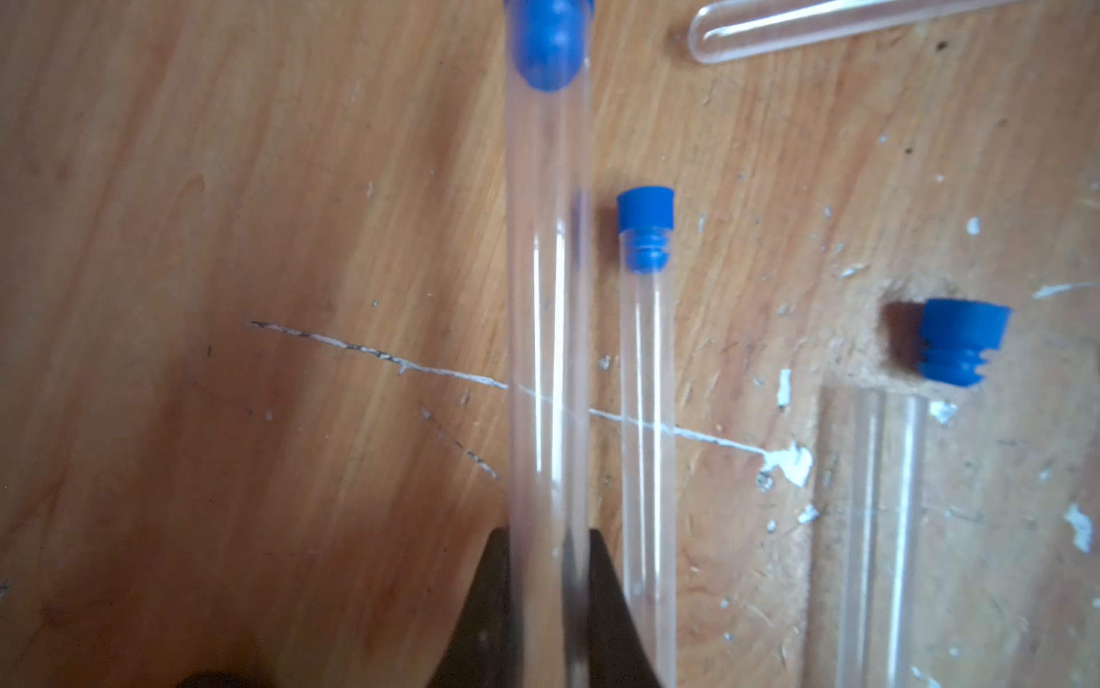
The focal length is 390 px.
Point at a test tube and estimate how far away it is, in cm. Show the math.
Location: (639, 524)
Opposite edges: (621, 437), (674, 437)
Size in pixels = 674 - 621 = 53 px
Actual size ~ 1.5 cm
Distance from the camera = focal length * actual size / size in pixels = 390 * 1.5 / 53 = 11.0 cm
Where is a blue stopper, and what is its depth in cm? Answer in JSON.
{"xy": [964, 328], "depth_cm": 9.9}
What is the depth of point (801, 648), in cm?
10.8
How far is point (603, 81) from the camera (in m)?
0.120
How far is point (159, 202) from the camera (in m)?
0.134
